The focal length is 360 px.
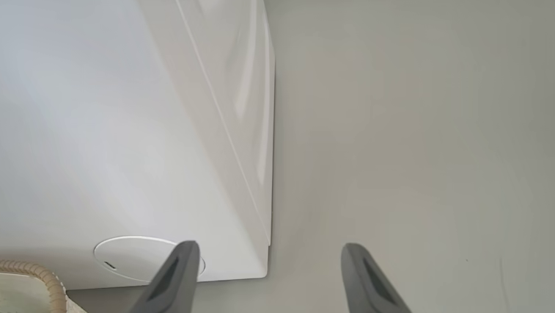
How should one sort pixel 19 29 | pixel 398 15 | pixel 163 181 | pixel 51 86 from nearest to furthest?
1. pixel 19 29
2. pixel 51 86
3. pixel 163 181
4. pixel 398 15

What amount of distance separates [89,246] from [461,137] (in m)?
0.44

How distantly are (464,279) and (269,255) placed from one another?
0.20 meters

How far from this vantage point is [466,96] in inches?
20.27

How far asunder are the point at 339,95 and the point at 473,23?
261mm

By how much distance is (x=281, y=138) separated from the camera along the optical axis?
0.53m

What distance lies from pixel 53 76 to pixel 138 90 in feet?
0.14

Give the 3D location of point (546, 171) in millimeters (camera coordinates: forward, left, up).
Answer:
(412, -299, -17)

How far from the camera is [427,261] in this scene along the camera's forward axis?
0.37 m

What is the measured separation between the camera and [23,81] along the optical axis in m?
0.18

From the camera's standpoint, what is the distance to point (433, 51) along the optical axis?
1.949 feet

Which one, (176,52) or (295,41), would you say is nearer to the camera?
(176,52)

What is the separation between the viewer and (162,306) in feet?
0.24

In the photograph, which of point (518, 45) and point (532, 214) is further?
point (518, 45)

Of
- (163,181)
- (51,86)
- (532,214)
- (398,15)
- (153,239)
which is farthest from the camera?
(398,15)

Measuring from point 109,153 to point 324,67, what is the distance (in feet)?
1.51

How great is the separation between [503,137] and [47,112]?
479mm

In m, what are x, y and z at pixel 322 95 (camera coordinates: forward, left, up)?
(0.575, -0.068, 0.092)

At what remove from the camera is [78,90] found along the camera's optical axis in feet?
0.61

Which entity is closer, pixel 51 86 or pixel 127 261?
pixel 51 86

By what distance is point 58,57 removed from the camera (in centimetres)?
17.1

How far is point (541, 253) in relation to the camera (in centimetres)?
35.2

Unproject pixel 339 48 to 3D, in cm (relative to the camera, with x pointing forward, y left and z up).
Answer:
(64.6, -10.4, 18.2)
